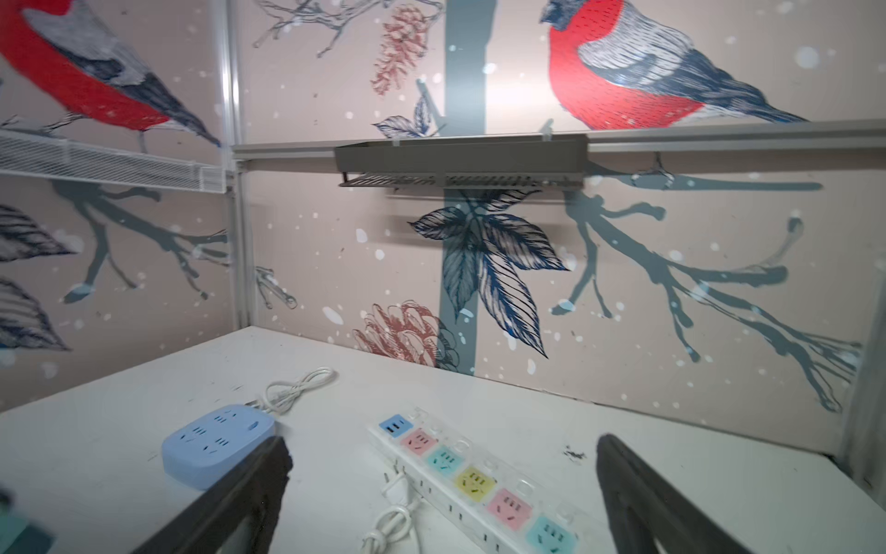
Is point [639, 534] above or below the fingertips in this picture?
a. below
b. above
a. below
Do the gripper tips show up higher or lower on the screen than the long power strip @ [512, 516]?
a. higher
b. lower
a. higher
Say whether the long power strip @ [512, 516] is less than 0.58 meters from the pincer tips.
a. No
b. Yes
b. Yes
